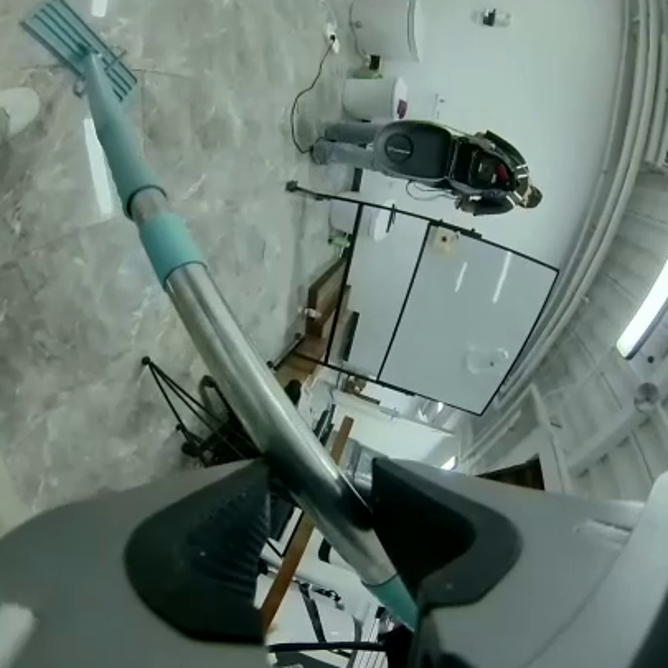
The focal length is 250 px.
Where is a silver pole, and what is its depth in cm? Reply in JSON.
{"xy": [305, 465], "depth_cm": 7.3}
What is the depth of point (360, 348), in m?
3.741
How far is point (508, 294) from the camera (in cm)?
135.8
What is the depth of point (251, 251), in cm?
121.4
